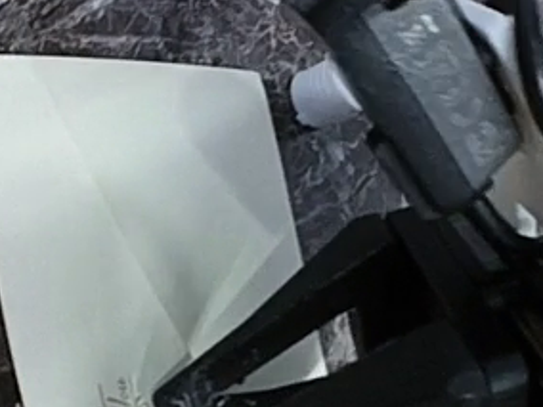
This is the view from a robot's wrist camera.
In this image, the depth of point column 201, row 146 is roughly 21.2 centimeters.
The direct distance between point column 37, row 342 and point column 121, row 289 works out to 3.0 centimeters.
Measured in 3D, the distance from point column 465, row 310 to point column 410, row 155 is 4.2 centimeters.
Point column 410, row 155 appears at a camera distance of 11.3 centimeters.
